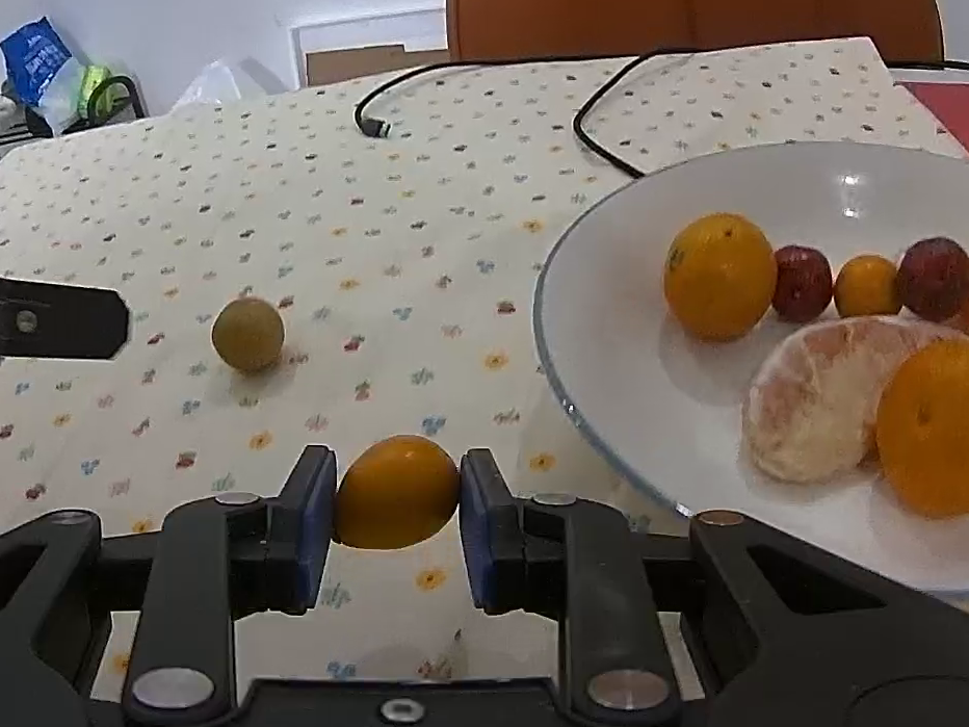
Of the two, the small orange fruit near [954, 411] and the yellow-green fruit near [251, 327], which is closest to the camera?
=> the small orange fruit
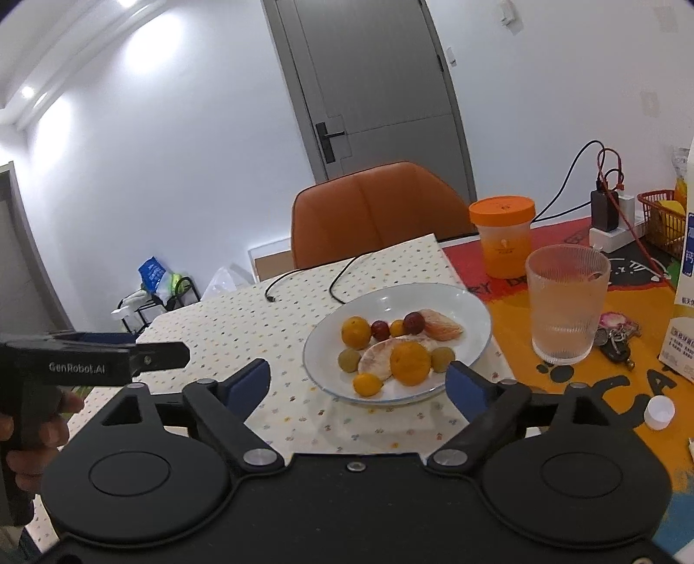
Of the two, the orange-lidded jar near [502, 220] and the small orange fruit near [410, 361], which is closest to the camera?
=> the small orange fruit
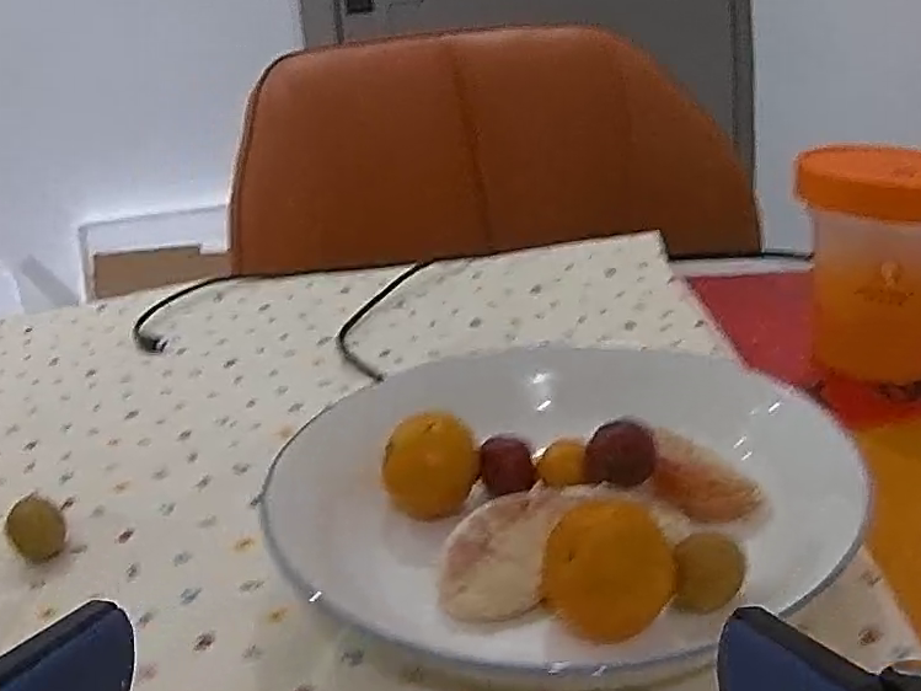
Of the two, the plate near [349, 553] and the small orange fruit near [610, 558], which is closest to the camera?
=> the small orange fruit
